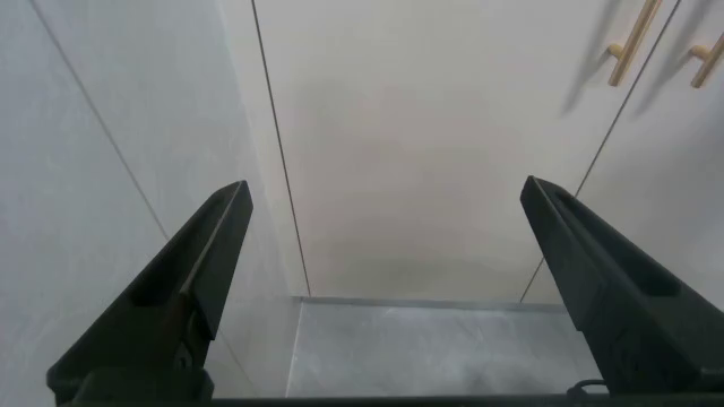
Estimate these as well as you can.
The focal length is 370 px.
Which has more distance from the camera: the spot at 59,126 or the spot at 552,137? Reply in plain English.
Farther: the spot at 552,137

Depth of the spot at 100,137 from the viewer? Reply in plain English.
The spot at 100,137 sits about 18 cm away.

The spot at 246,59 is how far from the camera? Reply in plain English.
I'd say 38 cm.

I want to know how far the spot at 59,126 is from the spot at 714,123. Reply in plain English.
The distance is about 63 cm.

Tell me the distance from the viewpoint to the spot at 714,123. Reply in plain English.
The depth is 45 cm.

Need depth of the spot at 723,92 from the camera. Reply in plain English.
Roughly 42 cm from the viewpoint.

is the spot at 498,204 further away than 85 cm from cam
nope

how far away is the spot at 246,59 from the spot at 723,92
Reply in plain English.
Roughly 53 cm.

